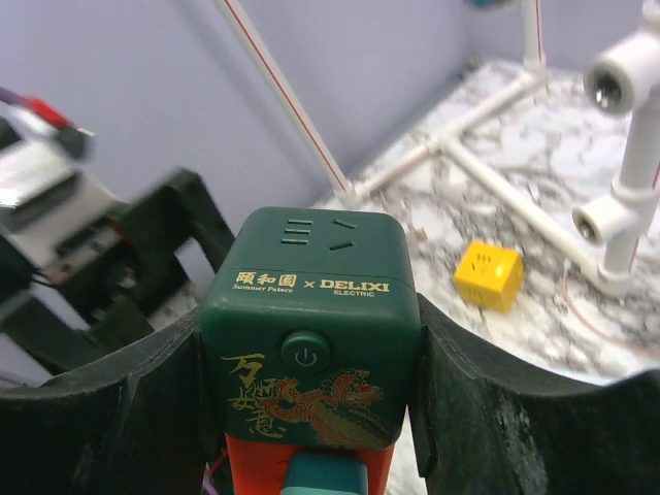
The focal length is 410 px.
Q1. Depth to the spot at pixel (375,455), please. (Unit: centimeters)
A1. approx. 12.3 cm

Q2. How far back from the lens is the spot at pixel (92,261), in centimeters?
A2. approx. 24.5 cm

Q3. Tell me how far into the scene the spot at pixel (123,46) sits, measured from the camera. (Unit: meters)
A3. approx. 0.522 m

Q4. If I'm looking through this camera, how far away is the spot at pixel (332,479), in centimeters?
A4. approx. 11.7 cm

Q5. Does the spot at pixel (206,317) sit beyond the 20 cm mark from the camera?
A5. nope

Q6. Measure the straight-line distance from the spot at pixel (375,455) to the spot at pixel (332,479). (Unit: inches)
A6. approx. 0.6 in

